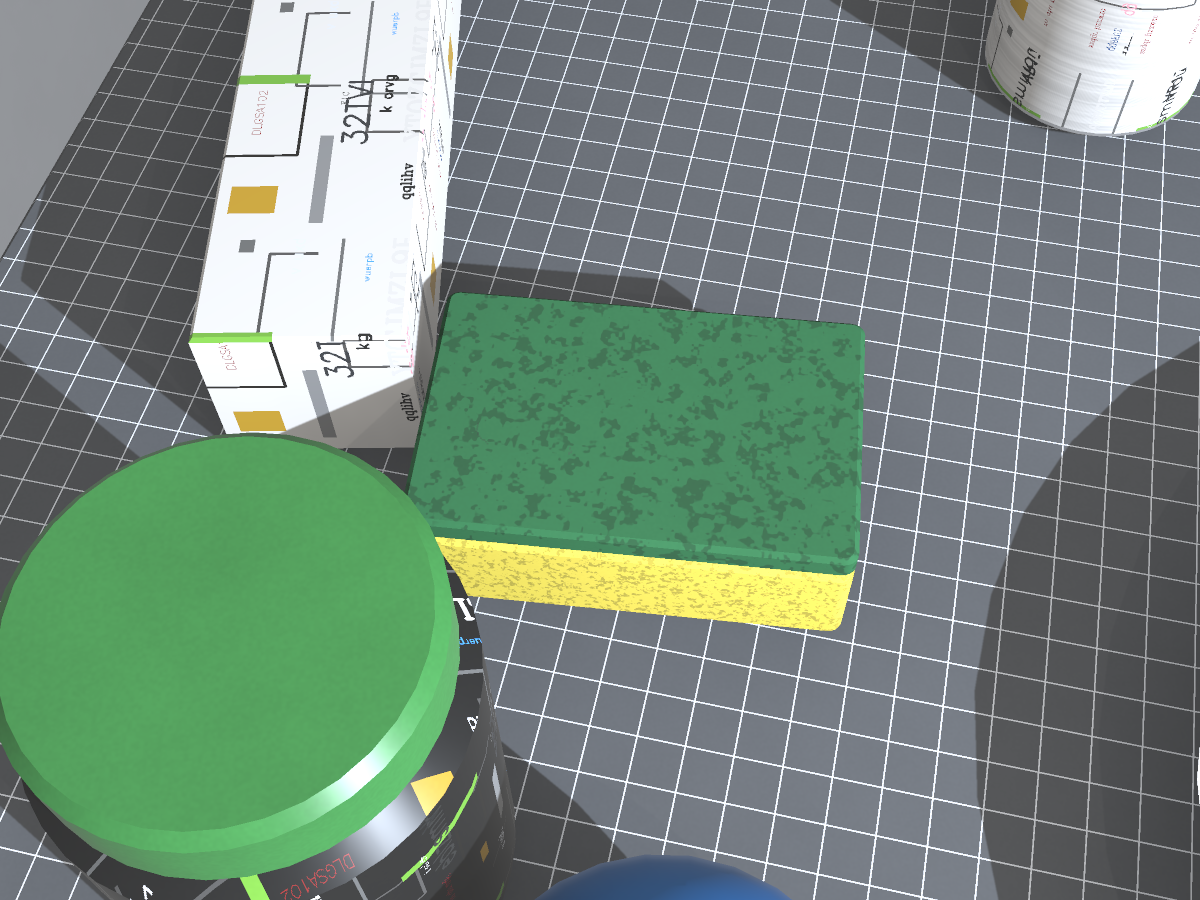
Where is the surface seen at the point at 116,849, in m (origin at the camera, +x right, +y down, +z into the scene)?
(-0.060, 0.050, 0.184)

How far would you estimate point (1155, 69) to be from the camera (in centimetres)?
34.7

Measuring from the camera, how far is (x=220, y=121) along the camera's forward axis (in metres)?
0.38

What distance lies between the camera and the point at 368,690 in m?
0.19

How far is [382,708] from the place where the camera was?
188 mm

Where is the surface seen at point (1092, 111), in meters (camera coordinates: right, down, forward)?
(0.119, -0.082, 0.359)

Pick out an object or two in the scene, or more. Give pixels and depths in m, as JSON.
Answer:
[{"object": "sponge", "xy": [645, 458], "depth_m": 0.285}]

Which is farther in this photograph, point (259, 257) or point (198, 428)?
point (198, 428)

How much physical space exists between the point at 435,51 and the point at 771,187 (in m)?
0.09

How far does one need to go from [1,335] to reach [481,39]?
144 mm

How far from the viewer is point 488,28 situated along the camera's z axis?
39.6 centimetres

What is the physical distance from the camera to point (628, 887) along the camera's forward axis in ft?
0.70

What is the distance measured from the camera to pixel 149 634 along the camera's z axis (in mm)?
194

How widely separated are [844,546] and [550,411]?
63mm

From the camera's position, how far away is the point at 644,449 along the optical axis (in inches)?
11.27

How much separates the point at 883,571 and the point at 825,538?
0.04 metres

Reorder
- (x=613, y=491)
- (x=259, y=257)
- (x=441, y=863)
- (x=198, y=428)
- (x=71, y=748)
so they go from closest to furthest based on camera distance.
(x=71, y=748) < (x=441, y=863) < (x=613, y=491) < (x=259, y=257) < (x=198, y=428)

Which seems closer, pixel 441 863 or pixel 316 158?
pixel 441 863
